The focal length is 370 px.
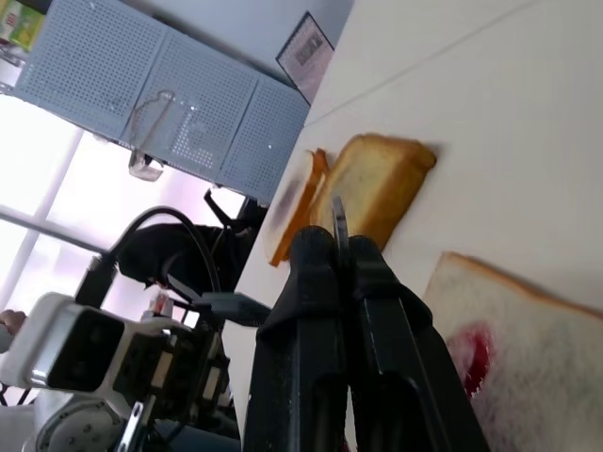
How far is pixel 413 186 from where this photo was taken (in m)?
0.246

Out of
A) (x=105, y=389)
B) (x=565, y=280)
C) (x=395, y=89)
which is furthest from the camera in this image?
(x=395, y=89)

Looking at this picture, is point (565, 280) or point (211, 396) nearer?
point (565, 280)

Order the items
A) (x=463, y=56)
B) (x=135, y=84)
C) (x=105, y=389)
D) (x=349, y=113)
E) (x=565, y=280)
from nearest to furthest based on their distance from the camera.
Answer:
(x=565, y=280)
(x=105, y=389)
(x=463, y=56)
(x=349, y=113)
(x=135, y=84)

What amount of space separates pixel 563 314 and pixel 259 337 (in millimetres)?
111

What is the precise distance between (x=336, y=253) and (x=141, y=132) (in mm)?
1513

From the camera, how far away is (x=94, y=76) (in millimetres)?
1351

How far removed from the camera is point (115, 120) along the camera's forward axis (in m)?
1.393

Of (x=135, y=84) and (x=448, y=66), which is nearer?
(x=448, y=66)

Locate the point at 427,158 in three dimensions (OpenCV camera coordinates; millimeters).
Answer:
(84, -45, 240)

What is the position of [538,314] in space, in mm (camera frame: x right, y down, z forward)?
(85, 30, 131)

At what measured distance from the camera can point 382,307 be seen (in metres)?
0.067

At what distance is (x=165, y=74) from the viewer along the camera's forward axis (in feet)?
4.637

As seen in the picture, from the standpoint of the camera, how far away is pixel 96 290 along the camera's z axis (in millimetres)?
204

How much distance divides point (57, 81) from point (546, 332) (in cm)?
162.6

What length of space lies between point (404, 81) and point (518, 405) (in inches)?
11.36

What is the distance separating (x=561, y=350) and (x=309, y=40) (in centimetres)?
100.1

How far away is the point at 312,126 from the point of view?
2.004ft

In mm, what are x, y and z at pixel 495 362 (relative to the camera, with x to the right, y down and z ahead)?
(75, 50, 140)

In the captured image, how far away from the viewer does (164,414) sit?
0.209 meters

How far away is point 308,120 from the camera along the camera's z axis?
64.9cm

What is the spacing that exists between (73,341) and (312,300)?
6.61 inches

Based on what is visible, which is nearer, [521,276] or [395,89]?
[521,276]
